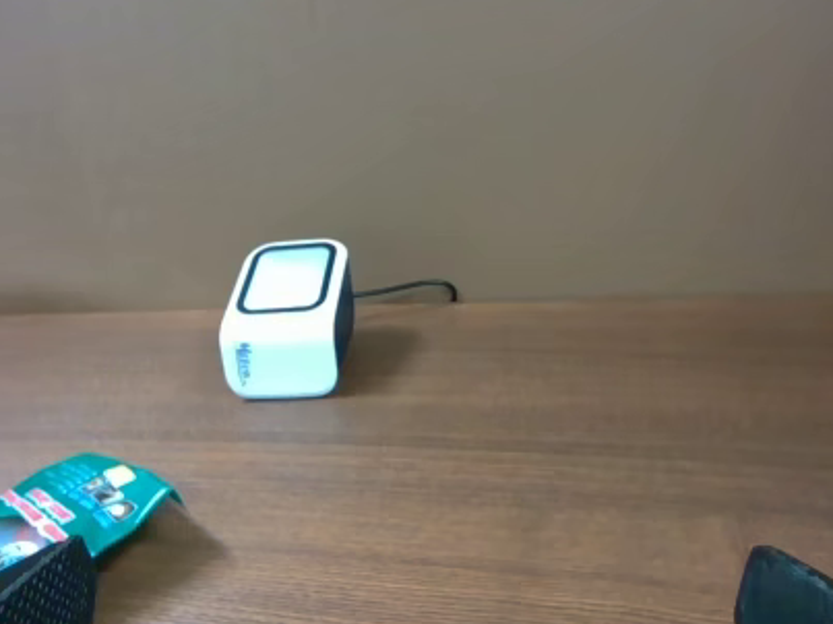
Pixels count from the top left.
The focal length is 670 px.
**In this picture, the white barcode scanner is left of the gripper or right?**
Left

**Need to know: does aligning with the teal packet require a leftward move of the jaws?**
Yes

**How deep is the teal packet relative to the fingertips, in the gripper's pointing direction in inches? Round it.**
9 inches

